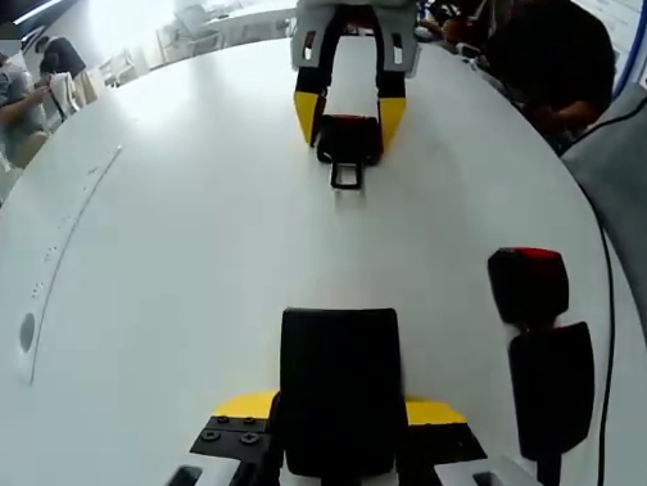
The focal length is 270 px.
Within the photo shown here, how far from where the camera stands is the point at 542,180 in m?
0.234

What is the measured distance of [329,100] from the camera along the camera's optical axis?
307 mm

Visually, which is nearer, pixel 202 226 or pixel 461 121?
pixel 202 226

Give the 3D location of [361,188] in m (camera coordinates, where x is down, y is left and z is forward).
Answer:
(-0.044, -0.030, 0.214)

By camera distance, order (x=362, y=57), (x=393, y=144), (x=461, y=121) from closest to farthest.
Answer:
1. (x=393, y=144)
2. (x=461, y=121)
3. (x=362, y=57)

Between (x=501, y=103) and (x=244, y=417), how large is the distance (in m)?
0.520

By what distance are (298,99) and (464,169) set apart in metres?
0.166

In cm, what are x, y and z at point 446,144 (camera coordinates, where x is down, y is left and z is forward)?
(-10.7, -12.8, 25.6)

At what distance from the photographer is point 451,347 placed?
14.2cm

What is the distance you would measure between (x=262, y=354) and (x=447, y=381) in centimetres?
10.9

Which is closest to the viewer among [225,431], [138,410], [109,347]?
[225,431]

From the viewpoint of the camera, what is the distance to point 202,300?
164mm

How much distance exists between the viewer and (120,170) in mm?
258

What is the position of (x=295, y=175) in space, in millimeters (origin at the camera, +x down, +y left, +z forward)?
(-57, 24, 226)

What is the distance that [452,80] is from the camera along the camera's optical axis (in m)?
0.381

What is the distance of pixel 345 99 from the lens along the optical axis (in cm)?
30.9

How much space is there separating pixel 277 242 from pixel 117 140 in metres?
0.349

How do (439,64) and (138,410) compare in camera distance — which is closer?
(138,410)

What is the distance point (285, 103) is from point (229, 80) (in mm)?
167

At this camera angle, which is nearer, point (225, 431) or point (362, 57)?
point (225, 431)

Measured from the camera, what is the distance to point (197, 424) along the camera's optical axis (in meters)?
0.118

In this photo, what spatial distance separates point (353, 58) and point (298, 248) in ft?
1.402

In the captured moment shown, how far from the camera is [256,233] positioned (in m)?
0.192
